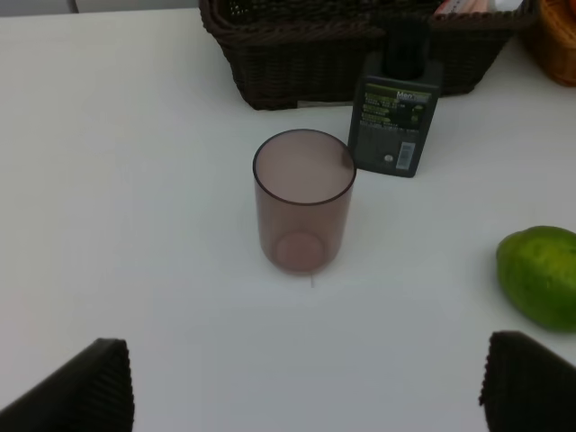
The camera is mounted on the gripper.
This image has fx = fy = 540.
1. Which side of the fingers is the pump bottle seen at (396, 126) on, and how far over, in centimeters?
8.2 cm right
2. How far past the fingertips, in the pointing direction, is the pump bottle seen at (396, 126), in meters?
0.329 m
